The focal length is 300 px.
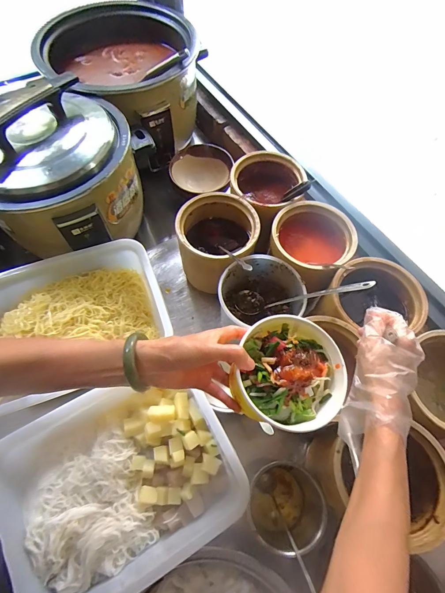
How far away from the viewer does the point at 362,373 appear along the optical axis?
390 mm

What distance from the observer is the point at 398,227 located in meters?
2.278

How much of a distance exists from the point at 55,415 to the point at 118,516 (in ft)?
0.603

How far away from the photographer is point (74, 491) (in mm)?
471

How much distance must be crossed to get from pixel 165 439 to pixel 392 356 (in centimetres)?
37.4

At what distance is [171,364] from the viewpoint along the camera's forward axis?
323 millimetres

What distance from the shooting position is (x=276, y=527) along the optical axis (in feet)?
1.673

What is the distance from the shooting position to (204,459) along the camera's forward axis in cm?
50.0

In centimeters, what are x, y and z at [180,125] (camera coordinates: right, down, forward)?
(-11.3, -46.1, 82.2)

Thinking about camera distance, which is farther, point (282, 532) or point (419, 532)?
point (282, 532)

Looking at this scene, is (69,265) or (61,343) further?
(69,265)

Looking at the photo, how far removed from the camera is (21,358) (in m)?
0.343

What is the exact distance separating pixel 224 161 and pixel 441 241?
2.088 m

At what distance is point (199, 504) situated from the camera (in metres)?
0.493

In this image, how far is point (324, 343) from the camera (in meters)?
0.375

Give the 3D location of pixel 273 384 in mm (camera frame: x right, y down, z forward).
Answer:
(56, 97, 338)

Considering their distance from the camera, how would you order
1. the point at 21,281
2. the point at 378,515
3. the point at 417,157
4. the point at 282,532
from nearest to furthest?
the point at 378,515, the point at 282,532, the point at 21,281, the point at 417,157

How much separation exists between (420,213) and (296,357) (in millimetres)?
2381

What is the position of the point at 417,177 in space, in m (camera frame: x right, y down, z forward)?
(1.371, -0.838, 2.139)

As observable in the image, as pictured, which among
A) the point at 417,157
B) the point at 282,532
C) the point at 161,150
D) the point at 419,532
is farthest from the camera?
the point at 417,157

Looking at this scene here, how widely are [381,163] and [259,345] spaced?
233.8cm

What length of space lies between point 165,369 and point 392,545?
0.831 ft

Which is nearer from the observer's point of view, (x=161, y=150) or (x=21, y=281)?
(x=21, y=281)
